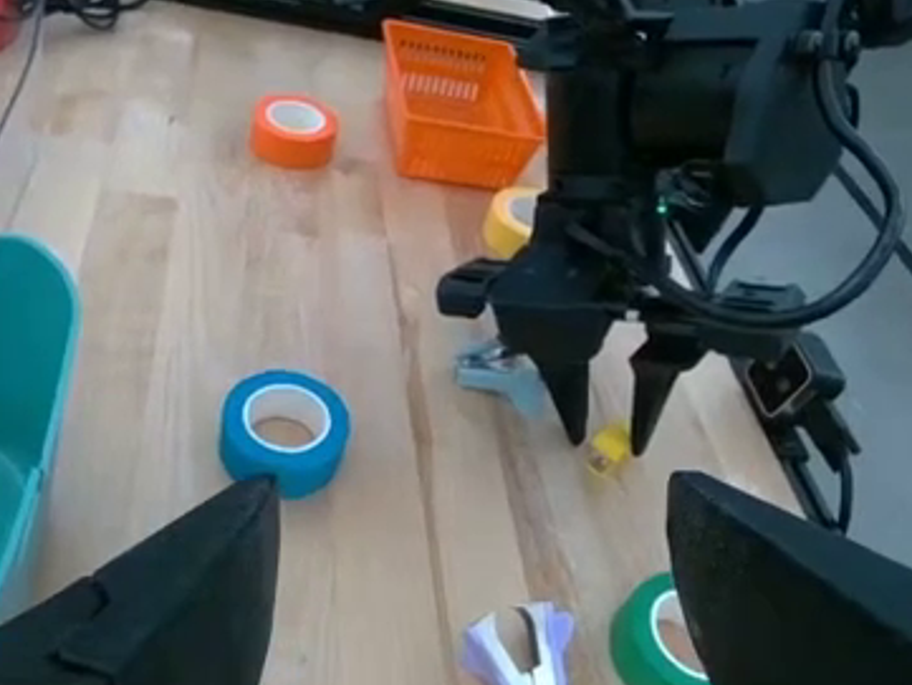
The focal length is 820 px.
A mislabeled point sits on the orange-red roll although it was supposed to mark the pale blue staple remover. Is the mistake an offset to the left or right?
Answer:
Left.
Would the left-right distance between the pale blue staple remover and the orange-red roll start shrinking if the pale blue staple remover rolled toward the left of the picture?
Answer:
Yes.
